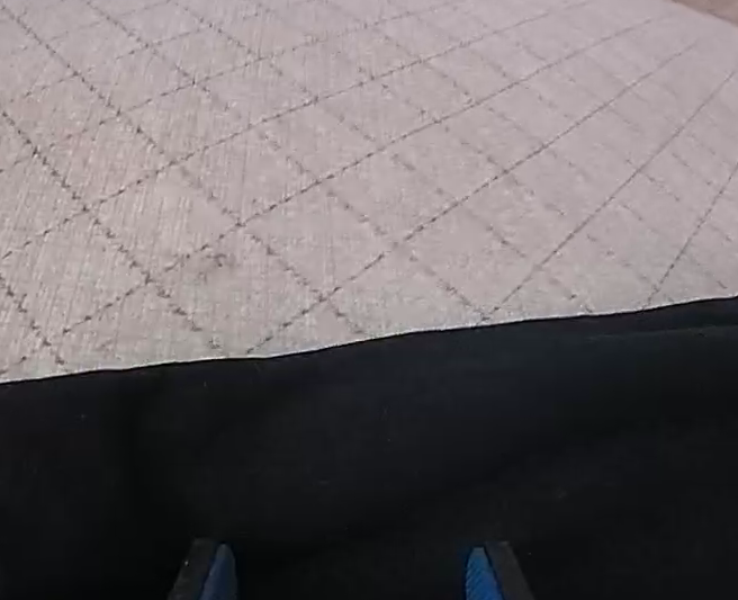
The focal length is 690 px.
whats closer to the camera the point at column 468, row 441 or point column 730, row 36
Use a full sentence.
When the point at column 468, row 441 and point column 730, row 36 are compared by distance to the camera, the closer is the point at column 468, row 441.
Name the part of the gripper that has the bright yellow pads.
The gripper tips have blue pads, not yellow.
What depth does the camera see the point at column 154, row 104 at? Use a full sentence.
Relative to the camera, the point at column 154, row 104 sits at a depth of 23.4 cm.
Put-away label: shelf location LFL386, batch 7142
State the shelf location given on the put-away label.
LFL386
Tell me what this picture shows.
A pale textile with crossing lines lies beside a dark piece of fabric, with two blue-and-black gripper tips at the edge of the view.
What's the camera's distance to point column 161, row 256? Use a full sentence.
In this image, the depth of point column 161, row 256 is roughly 18.4 cm.
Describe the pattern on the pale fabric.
It has thin, dark, broken lines that cross to form a diamond grid.
